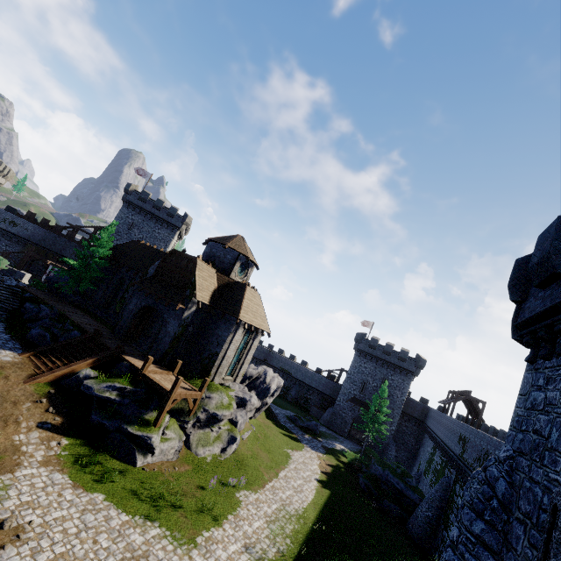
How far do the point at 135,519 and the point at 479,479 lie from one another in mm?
13980

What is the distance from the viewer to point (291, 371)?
186 feet

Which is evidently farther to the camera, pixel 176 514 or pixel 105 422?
pixel 105 422

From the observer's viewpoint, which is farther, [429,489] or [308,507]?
[429,489]

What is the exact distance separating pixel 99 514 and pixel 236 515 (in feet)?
23.9

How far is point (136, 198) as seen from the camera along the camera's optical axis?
48.2 meters

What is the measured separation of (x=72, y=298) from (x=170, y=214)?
25.3 m

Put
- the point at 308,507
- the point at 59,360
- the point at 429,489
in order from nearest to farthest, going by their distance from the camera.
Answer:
the point at 59,360 < the point at 308,507 < the point at 429,489

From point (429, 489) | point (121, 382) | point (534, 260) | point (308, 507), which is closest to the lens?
point (534, 260)

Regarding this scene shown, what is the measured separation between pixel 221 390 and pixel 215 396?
2.70 feet

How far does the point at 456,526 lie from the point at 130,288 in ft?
101

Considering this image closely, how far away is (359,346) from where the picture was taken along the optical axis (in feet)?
165

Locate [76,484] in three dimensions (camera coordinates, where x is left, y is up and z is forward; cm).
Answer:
(942, -942, 1297)

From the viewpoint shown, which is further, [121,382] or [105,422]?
[121,382]

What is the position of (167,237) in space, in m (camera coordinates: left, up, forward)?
(20.17, 7.61, 50.22)

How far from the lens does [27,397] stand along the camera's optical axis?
50.4 ft

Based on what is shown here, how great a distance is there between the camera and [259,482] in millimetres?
20375

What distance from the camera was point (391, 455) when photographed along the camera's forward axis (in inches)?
1708

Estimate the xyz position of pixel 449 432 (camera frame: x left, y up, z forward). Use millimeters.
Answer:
(-16722, -15071, 27797)

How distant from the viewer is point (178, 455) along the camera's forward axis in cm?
1842

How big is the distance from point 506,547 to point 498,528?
1.45ft

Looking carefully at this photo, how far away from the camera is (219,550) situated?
13016mm

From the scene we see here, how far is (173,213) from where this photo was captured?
49.7 metres
